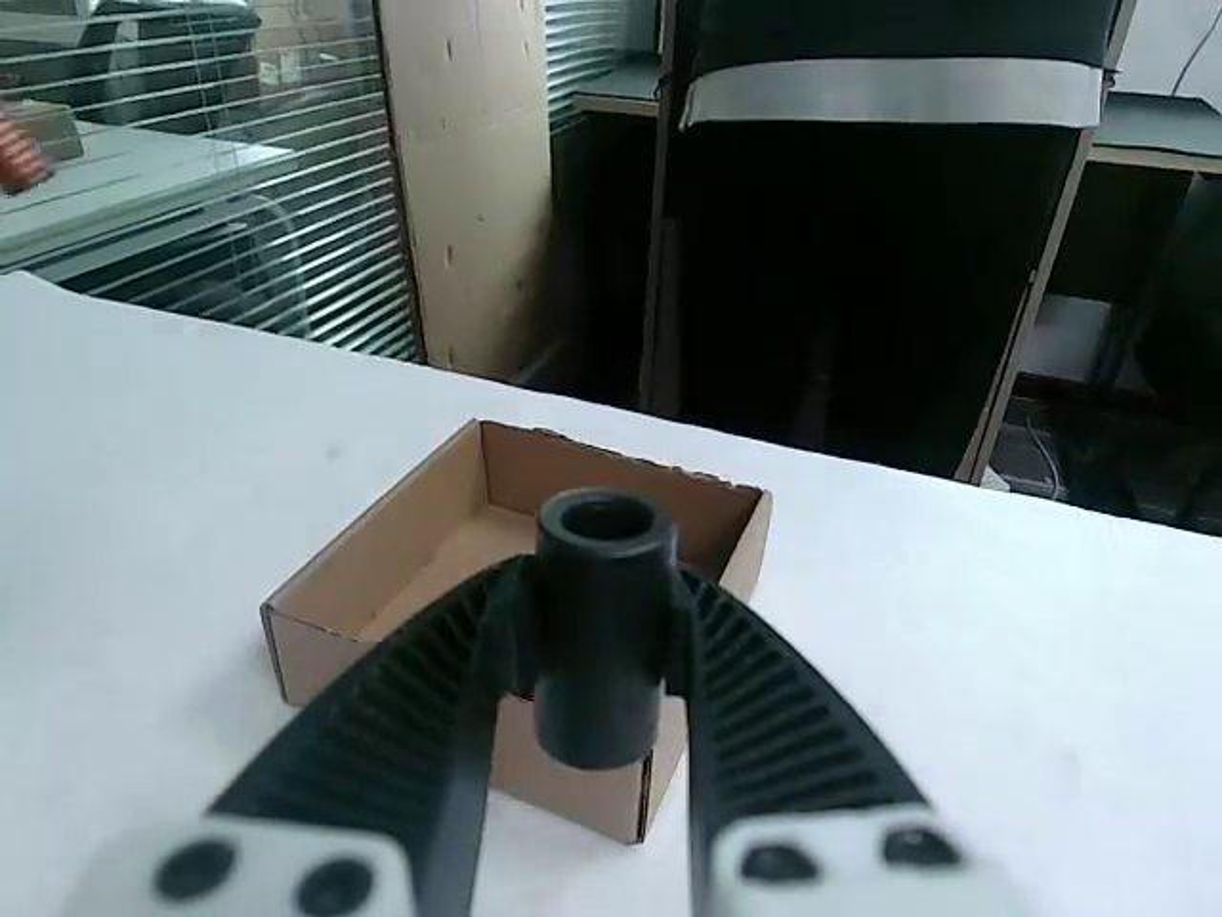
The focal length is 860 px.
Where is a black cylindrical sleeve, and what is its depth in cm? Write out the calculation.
Pixel: (606, 619)
Opposite edges: (605, 769), (611, 490)
Apparent size = √((611 - 605)² + (769 - 490)²) = 279 px
True size ≈ 4.3 cm
Distance = focal length · true size / apparent size = 860 · 4.3 / 279 = 13.3 cm
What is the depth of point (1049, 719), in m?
0.344
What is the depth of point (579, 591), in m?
0.120
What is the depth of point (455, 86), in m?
1.131
